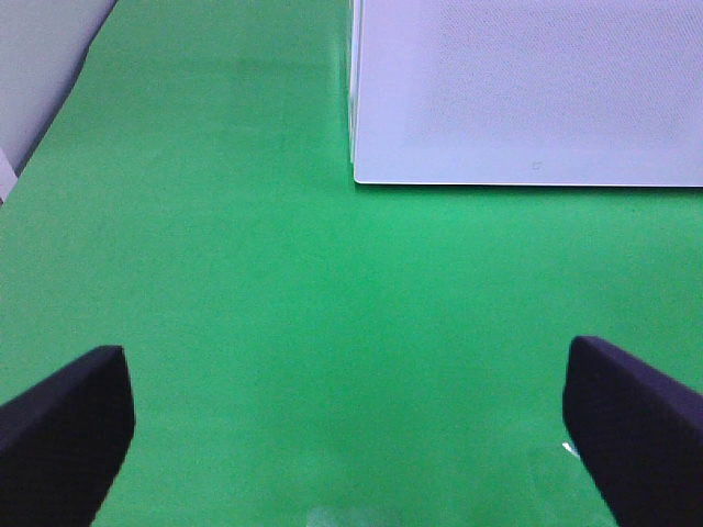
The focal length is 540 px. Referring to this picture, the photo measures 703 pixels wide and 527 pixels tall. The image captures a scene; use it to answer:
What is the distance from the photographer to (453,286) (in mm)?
441

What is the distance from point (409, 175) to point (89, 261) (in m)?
0.287

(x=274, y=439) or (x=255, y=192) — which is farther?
(x=255, y=192)

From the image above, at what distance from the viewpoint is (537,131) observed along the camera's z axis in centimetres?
46.6

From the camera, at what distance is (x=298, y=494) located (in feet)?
1.102

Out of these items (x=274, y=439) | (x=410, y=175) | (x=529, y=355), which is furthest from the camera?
(x=410, y=175)

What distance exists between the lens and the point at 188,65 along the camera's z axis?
0.661 metres

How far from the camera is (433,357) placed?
398 millimetres

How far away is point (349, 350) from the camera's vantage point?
40.1cm

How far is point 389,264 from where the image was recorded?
0.456 metres

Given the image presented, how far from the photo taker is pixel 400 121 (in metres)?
0.452

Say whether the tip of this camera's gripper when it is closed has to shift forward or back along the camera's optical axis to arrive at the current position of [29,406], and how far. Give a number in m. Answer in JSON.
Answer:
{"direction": "back", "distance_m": 0.030}

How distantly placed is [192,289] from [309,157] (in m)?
0.185

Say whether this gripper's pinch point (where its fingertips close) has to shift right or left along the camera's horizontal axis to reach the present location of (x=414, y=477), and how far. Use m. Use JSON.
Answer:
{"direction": "right", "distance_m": 0.041}

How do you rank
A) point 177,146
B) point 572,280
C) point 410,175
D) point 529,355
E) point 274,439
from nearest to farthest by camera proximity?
1. point 274,439
2. point 529,355
3. point 572,280
4. point 410,175
5. point 177,146

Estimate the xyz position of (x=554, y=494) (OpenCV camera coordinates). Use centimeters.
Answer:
(12.5, 15.7, 33.6)

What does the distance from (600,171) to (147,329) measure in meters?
0.413

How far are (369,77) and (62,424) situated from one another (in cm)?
36.8

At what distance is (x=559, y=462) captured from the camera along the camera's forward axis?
1.143ft

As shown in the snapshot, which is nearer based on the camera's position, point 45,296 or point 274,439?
point 274,439

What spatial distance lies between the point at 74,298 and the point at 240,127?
0.799 ft

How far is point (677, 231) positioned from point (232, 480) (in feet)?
1.374

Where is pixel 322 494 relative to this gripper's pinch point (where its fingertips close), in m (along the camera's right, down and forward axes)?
(-0.017, 0.125, 0.214)

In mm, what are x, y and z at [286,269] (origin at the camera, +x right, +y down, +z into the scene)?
(-53, 25, 452)

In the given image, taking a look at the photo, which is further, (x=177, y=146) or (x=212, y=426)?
(x=177, y=146)

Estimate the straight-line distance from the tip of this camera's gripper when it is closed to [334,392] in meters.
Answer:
0.270

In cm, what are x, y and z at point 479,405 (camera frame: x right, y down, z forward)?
(8.9, 11.4, 37.4)
